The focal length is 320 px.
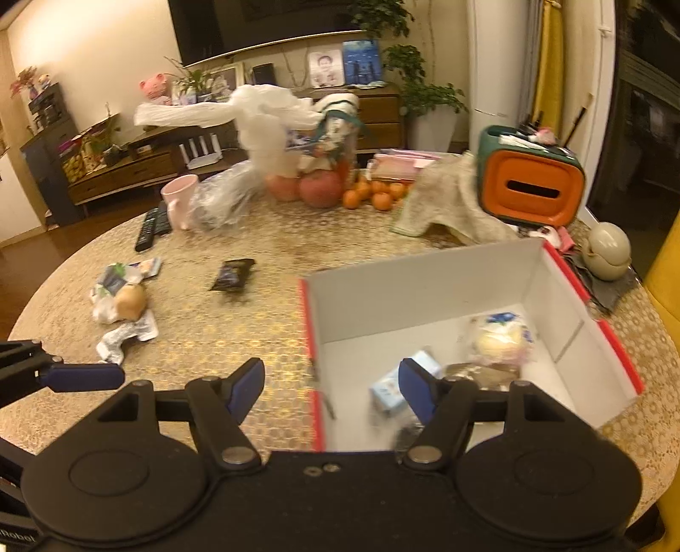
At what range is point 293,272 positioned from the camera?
18.63 inches

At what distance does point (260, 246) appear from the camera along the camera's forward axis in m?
0.53

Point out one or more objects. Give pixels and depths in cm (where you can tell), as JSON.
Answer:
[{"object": "box", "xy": [425, 293], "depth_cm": 33.7}, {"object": "wrapped bun", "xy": [501, 340], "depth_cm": 29.3}, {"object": "dark packet", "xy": [233, 275], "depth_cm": 44.4}, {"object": "wrappers", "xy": [105, 307], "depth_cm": 43.0}, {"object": "small pale blue carton", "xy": [393, 382]}]

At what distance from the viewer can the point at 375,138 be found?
1499mm

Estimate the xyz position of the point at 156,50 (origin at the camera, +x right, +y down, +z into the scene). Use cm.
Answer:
(-116.4, -157.0, 137.1)

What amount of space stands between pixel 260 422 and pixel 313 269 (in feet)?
0.79

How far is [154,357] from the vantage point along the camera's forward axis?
38.8 cm

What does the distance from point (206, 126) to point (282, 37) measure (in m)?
1.52

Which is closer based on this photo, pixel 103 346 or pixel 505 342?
pixel 505 342

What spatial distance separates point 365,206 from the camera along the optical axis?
58.1 cm

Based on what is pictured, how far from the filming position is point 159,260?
53.7 centimetres

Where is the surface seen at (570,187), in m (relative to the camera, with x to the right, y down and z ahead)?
(0.390, -0.169, 0.396)

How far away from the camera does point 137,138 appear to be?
5.278 ft

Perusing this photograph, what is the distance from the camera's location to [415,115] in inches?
55.68

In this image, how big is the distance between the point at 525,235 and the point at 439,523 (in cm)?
53.8

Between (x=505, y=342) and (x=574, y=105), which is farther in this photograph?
(x=574, y=105)

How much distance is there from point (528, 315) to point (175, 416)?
41.0 centimetres
